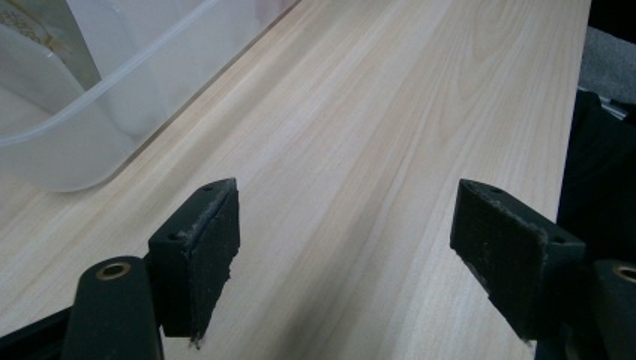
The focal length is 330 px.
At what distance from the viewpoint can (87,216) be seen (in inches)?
5.60

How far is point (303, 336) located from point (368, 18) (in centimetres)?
21.3

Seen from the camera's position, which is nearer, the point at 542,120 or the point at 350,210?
the point at 350,210

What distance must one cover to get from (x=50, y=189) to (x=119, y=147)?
0.105 feet

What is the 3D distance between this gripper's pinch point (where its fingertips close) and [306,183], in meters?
0.051

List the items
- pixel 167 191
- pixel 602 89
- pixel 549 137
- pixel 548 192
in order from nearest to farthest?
pixel 167 191 < pixel 548 192 < pixel 549 137 < pixel 602 89

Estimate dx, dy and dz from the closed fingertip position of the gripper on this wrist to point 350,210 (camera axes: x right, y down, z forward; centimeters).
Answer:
(0.6, 0.7, 4.4)

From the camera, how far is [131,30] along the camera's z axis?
0.124 metres

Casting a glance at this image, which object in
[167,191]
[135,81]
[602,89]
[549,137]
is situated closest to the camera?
[135,81]

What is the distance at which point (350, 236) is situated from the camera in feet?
0.495

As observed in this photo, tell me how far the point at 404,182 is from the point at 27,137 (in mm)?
152

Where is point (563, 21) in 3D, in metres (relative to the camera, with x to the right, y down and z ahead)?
(0.200, -0.129, 0.263)

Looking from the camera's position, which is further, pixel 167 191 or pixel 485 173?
pixel 485 173

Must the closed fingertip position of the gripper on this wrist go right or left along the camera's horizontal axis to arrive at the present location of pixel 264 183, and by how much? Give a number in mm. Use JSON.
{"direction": "left", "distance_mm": 36}

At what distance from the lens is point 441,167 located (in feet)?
0.570

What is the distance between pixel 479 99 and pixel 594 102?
8.26 inches

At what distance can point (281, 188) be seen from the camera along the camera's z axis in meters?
0.159

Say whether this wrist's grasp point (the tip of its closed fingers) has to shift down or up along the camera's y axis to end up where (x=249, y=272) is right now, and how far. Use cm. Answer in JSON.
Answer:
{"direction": "down", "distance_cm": 3.1}

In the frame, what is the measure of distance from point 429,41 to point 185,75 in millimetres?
169

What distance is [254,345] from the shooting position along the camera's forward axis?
0.125m

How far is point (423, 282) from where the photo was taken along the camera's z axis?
0.141 m

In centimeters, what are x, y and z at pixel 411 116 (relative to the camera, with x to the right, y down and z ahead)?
(5.5, -3.8, 19.2)

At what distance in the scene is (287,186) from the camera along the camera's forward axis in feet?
0.525

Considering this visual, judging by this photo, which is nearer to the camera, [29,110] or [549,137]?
[29,110]

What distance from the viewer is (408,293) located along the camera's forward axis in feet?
0.453

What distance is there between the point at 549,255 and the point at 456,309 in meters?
0.086

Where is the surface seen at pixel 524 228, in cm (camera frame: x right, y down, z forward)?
(4.5, 1.1, 7.0)
